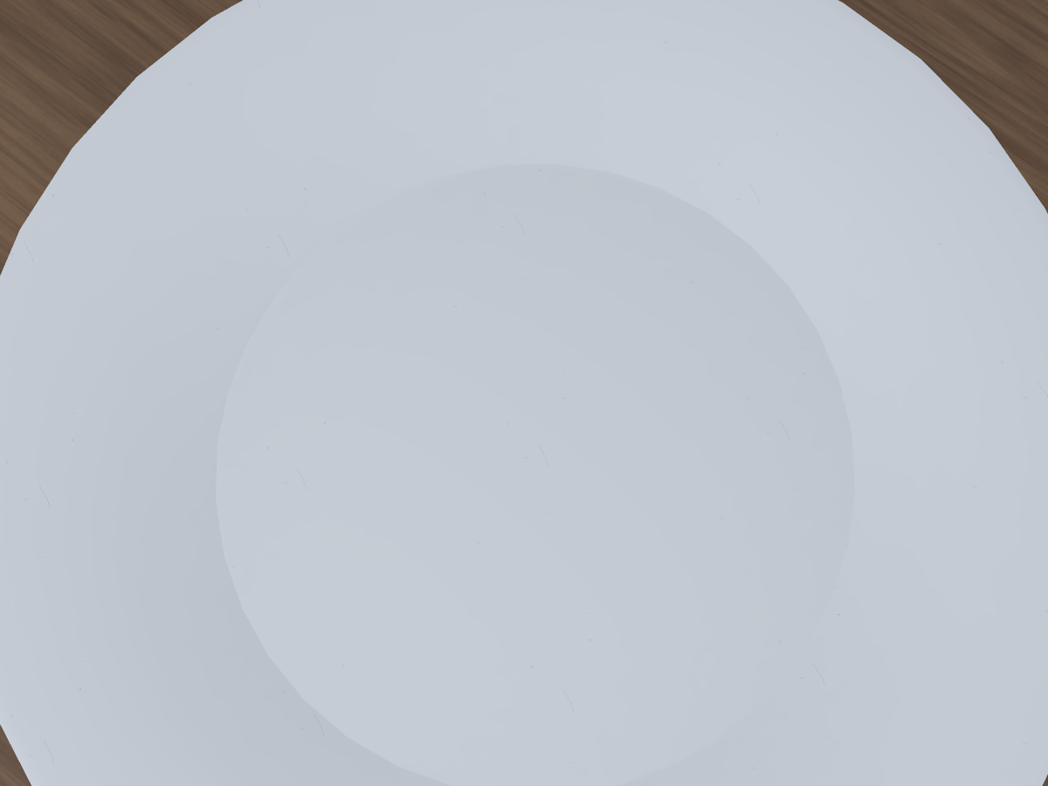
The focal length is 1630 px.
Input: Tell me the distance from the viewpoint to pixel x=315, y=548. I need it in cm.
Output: 34.0
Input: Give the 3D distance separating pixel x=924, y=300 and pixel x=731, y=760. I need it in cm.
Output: 10.2
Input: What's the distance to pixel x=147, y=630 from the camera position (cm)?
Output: 33.1
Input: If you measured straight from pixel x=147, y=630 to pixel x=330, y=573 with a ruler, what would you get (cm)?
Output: 3.9
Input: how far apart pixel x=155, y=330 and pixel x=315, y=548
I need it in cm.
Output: 5.7
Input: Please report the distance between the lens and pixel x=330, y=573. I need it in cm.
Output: 33.9
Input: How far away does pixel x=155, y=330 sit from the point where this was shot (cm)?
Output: 34.4
